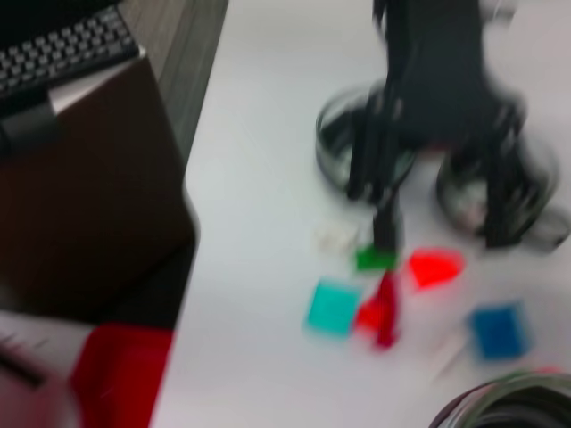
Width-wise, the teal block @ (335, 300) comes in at 2.9 centimeters.
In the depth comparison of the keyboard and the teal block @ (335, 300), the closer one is the teal block.
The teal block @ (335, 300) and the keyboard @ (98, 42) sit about 54.7 centimeters from each other.
